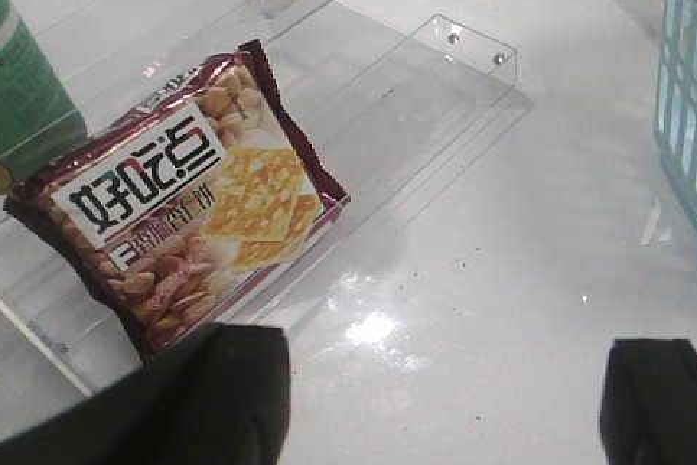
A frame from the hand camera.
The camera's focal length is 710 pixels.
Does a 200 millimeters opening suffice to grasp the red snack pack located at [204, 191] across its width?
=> Yes.
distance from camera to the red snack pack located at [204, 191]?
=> Its depth is about 37.2 centimeters.
